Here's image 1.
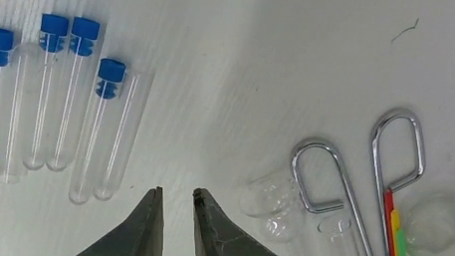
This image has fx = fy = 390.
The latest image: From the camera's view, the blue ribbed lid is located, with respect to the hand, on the left.
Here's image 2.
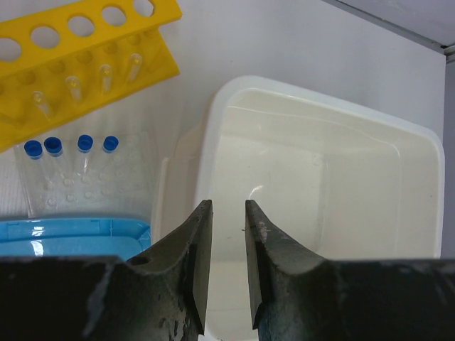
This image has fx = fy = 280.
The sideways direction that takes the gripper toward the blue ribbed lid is left.
